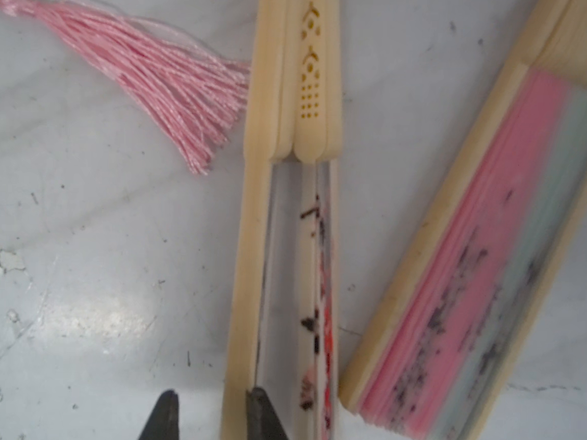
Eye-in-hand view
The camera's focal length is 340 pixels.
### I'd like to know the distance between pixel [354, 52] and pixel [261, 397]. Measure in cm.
I get 9cm.

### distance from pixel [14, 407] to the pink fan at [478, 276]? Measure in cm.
Around 16cm.

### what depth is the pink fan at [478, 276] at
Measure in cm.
Maybe 12cm.

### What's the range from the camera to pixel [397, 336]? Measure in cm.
It's about 11cm away.

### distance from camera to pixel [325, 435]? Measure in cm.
That's 12cm.

